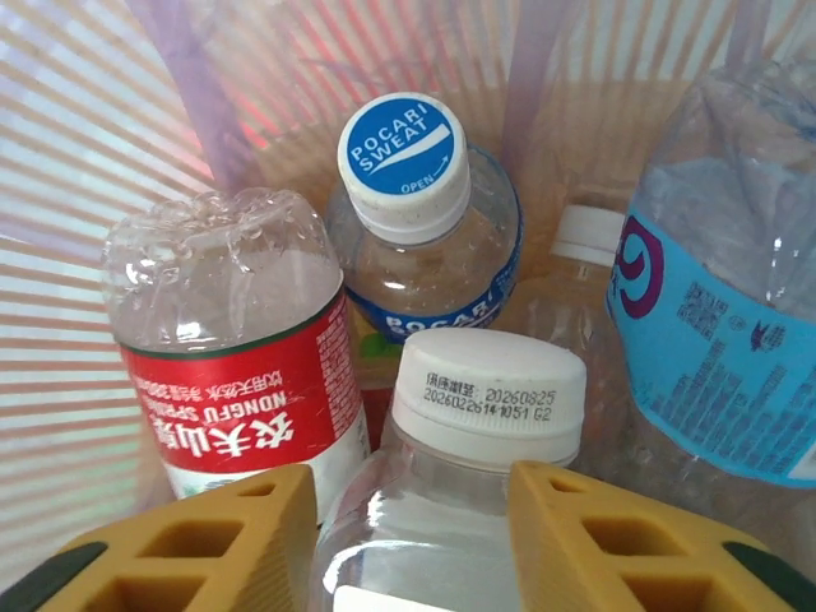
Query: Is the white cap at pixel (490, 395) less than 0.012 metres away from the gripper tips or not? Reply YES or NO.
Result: NO
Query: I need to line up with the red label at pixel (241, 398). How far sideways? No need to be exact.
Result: 4 centimetres left
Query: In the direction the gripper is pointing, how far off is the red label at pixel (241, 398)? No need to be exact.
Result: approx. 3 centimetres
